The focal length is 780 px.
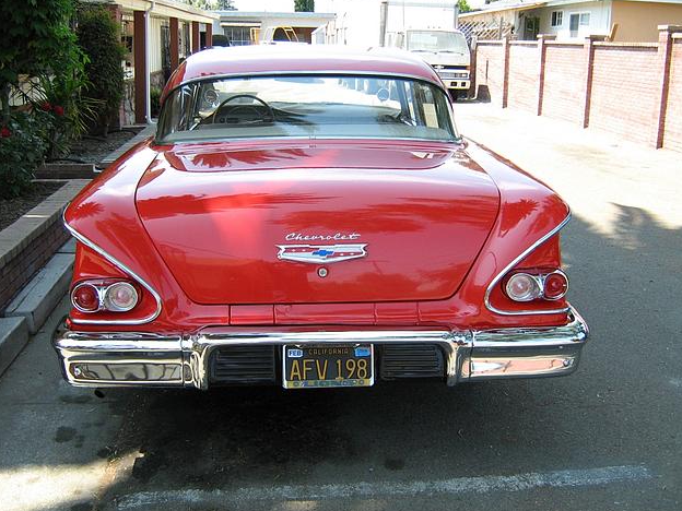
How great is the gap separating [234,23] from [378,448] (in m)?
53.8

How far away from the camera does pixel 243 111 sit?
471 centimetres

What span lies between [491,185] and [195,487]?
5.93ft

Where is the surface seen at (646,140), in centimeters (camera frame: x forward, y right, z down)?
(1402, 550, -208)

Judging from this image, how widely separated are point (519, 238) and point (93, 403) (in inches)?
93.3

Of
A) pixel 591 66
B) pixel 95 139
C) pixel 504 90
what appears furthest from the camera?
pixel 504 90

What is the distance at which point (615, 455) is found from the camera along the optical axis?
11.6 feet

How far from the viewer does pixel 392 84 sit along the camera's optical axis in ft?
15.9

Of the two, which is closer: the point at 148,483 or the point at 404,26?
the point at 148,483

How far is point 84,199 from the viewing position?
130 inches

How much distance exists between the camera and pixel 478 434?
12.3 ft

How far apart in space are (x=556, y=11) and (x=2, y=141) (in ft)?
89.7

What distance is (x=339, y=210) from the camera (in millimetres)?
3115

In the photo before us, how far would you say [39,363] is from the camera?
4.58m

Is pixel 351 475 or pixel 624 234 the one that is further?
pixel 624 234

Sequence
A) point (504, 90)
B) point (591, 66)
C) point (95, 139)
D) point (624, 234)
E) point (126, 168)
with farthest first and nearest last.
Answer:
1. point (504, 90)
2. point (591, 66)
3. point (95, 139)
4. point (624, 234)
5. point (126, 168)

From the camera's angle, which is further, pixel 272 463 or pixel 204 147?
pixel 204 147

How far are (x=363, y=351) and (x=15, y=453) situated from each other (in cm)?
171

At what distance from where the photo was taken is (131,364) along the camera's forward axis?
10.1 ft

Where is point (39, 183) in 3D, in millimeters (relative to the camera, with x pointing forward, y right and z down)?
(7895, -3044, -724)

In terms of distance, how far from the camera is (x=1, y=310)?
16.0 feet

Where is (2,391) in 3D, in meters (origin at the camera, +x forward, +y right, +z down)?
(4.20, -1.82, 0.73)

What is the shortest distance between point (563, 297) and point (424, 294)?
610 millimetres
